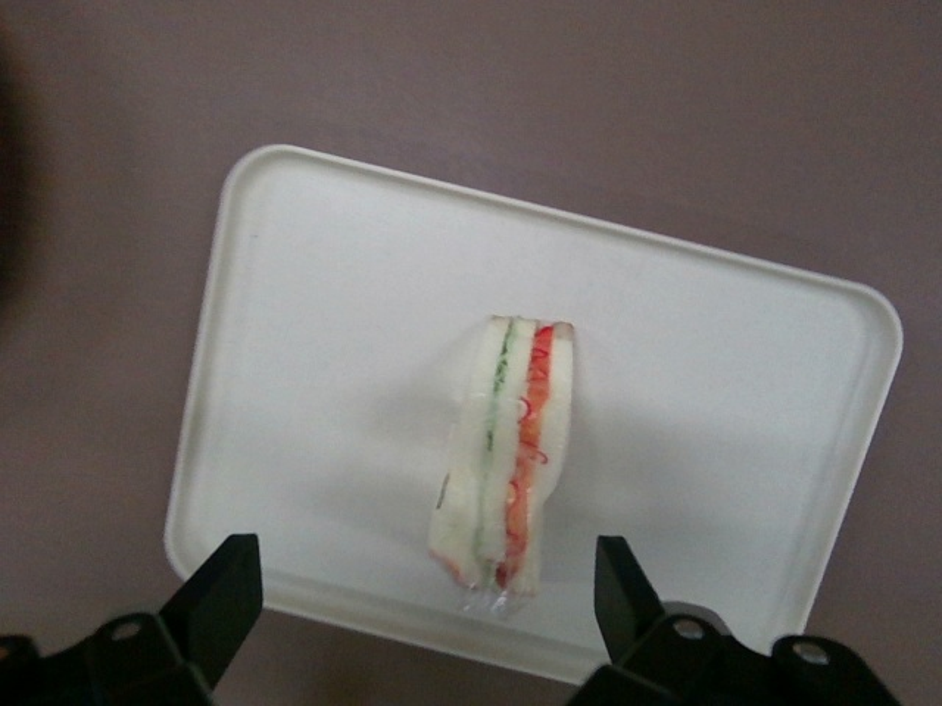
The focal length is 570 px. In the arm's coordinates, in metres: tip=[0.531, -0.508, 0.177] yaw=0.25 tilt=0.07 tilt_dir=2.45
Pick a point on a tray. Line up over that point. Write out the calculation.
Tray: at (309, 369)
Where the gripper would land: (463, 427)
Error right in the image ≈ -0.089 m
Error up in the image ≈ 0.030 m
Image right, in the arm's axes = (cos(yaw), sin(yaw)) = (cos(0.25), sin(0.25)) = (0.969, 0.247)
Image up, in the arm's axes = (-sin(yaw), cos(yaw)) = (-0.247, 0.969)
Move = error right * image right + error up * image up = -0.089 * (0.969, 0.247) + 0.030 * (-0.247, 0.969) = (-0.094, 0.007) m
New position = tip + move = (0.531, -0.508) + (-0.094, 0.007) = (0.437, -0.501) m
Distance to move = sqrt((-0.094)^2 + 0.007^2) = 0.094 m
Lined up already (within 0.02 m)? 0.094 >= 0.02, so no
